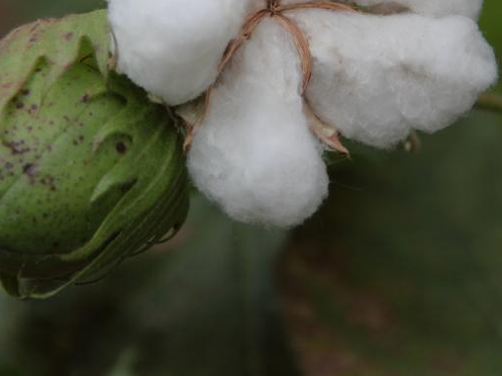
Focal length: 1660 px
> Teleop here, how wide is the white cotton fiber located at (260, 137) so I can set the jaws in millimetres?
approximately 21mm
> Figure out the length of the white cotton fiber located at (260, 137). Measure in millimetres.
approximately 35mm
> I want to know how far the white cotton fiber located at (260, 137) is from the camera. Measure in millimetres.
approximately 289mm
